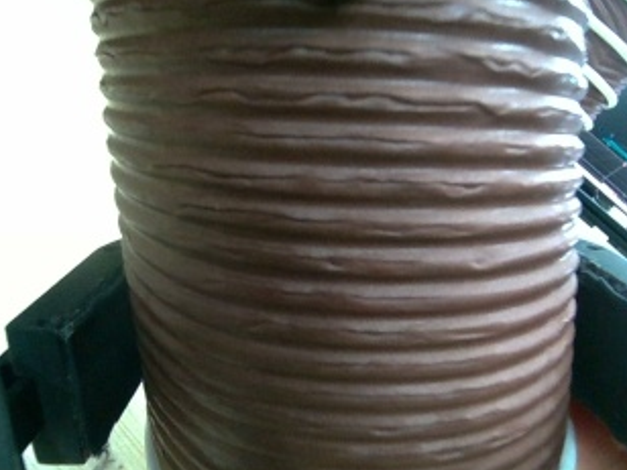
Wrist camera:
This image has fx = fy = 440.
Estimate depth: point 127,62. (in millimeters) 54 mm
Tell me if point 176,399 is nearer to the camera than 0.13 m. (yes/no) yes
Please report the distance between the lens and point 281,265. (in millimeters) 50 mm
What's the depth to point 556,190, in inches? 2 in
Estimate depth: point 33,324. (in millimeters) 63 mm
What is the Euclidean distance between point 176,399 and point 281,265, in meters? 0.03 m
